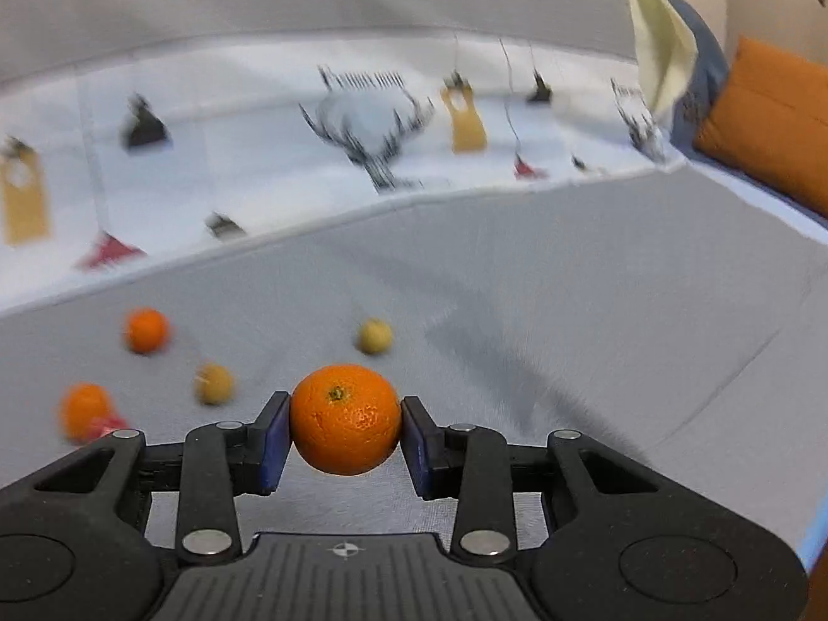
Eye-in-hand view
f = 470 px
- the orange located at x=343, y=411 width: 0.03 m
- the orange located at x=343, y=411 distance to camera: 0.12 m
